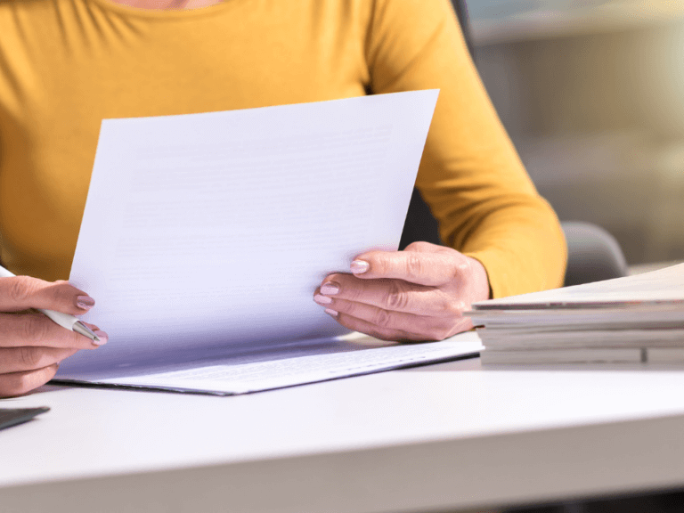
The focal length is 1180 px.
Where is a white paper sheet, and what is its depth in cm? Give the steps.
Pixel: (295, 364)
Opposite edges: (69, 382), (481, 346)
Size in the image = √((481 - 69)² + (382 - 346)²) = 414 px
Actual size ≈ 29.9 cm
Distance from the camera = focal length · actual size / size in the image = 1180 · 29.9 / 414 = 85.2 cm
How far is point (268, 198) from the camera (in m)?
0.825
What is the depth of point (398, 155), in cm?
84.3
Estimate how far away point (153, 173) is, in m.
0.790
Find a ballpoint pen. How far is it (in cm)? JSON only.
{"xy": [2, 272], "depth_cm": 86.3}
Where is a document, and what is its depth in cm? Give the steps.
Pixel: (240, 236)
Opposite edges: (57, 375), (436, 98)
Size in the image = √((436 - 57)² + (375 - 98)²) = 469 px
Actual size ≈ 33.2 cm
Distance from the camera = focal length · actual size / size in the image = 1180 · 33.2 / 469 = 83.5 cm
